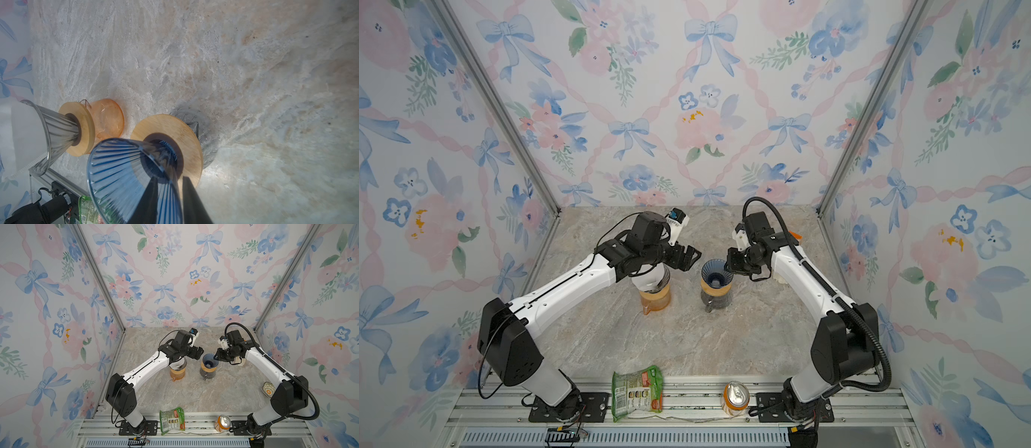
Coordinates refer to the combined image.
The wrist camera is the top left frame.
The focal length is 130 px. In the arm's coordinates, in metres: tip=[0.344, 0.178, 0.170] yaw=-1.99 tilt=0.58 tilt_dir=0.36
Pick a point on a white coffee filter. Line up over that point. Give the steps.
White coffee filter: at (27, 126)
Going straight down, the gripper lands at: (187, 157)
Gap right in the image: about -0.192 m
Gap up in the image: about 0.028 m
Image right, in the arm's axes = (cos(yaw), sin(yaw)) = (cos(-1.99), sin(-1.99)) = (-0.407, -0.913)
Image up, in the arm's axes = (-sin(yaw), cos(yaw)) = (0.913, -0.407)
Move = gap right * image right + gap up * image up = -0.192 * (-0.407, -0.913) + 0.028 * (0.913, -0.407) = (0.104, 0.164) m
New position = tip + move = (0.344, 0.178) + (0.104, 0.164) = (0.448, 0.342) m
Length of the move = sqrt(0.104^2 + 0.164^2) = 0.194 m
Lined up before the move (within 0.02 m)? 0.194 >= 0.02, so no
